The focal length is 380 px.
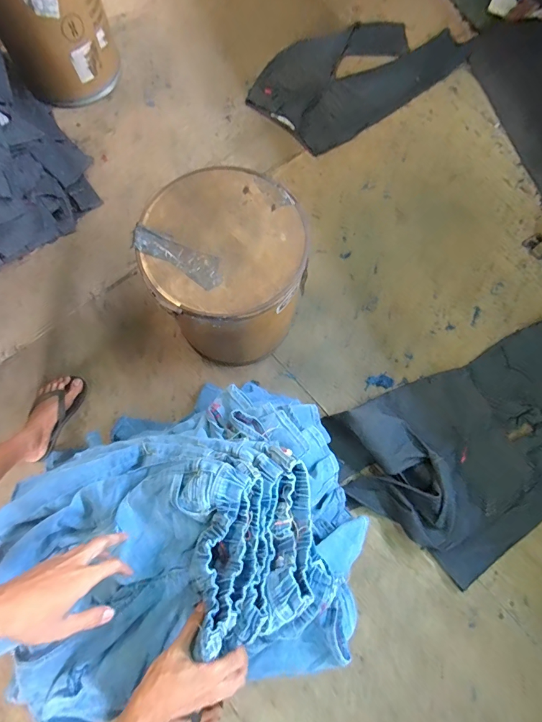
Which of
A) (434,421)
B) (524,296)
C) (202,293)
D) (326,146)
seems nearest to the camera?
(202,293)

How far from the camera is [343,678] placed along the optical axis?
91.2cm

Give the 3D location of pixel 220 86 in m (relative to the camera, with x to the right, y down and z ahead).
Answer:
(-0.179, -0.970, 1.334)

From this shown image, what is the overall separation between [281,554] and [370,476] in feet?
1.705

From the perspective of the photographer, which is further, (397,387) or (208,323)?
(397,387)

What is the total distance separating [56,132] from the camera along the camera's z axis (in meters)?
1.278

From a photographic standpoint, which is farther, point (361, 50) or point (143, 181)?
point (361, 50)

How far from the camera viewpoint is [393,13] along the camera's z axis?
4.796 feet

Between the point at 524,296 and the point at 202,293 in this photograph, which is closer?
the point at 202,293

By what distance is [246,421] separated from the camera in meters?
0.707

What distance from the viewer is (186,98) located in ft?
4.380

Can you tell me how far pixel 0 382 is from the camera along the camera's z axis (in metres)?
1.056

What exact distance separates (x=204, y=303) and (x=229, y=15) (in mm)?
1381

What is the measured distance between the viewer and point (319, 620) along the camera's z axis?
57.2cm

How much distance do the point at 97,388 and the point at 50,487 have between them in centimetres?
50.7

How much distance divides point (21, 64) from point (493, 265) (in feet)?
5.284

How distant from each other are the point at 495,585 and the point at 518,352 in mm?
637

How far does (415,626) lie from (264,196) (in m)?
1.103

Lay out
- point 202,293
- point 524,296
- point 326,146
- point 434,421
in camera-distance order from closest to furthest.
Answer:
1. point 202,293
2. point 434,421
3. point 524,296
4. point 326,146

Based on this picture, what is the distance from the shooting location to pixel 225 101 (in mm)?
1325

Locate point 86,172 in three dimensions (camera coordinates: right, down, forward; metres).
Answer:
(-0.608, -0.622, 1.244)

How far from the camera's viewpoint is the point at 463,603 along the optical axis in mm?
964

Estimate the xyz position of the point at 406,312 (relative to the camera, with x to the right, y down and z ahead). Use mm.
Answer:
(424, -150, 1177)
